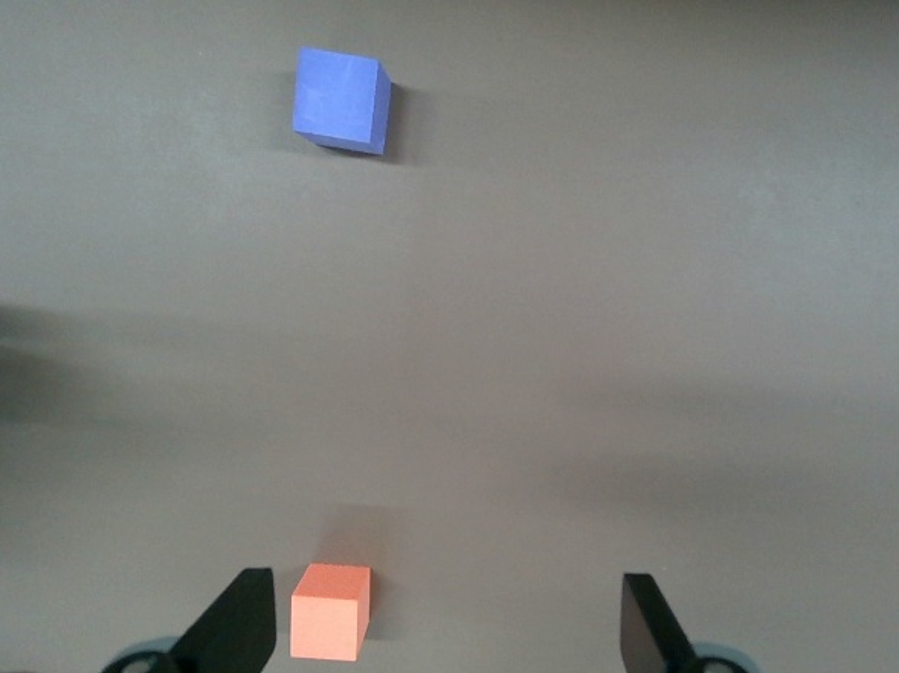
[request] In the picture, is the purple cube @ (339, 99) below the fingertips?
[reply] No.
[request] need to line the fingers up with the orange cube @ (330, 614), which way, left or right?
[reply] Left, judging by the image.
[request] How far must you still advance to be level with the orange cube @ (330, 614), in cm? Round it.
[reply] Close to 35 cm.
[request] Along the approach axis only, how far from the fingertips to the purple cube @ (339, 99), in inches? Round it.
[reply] Approx. 12 in.
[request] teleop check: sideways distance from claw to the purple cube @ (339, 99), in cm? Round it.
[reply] Close to 10 cm left.
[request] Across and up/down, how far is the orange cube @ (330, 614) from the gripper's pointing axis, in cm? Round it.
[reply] It's 13 cm left and 21 cm down.
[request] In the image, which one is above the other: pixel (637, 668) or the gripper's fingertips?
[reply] In the image, the gripper's fingertips are above pixel (637, 668).
